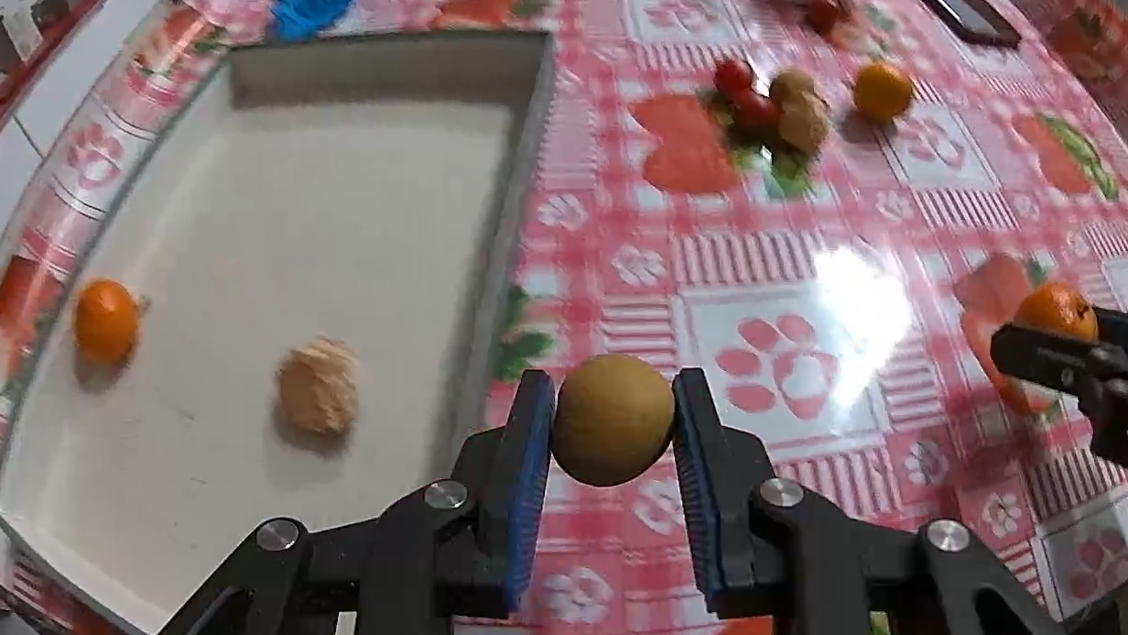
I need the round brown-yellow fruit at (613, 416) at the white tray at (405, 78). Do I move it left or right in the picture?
left
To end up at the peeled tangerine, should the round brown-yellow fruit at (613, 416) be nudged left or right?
left
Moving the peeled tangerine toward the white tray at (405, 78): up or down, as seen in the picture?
up
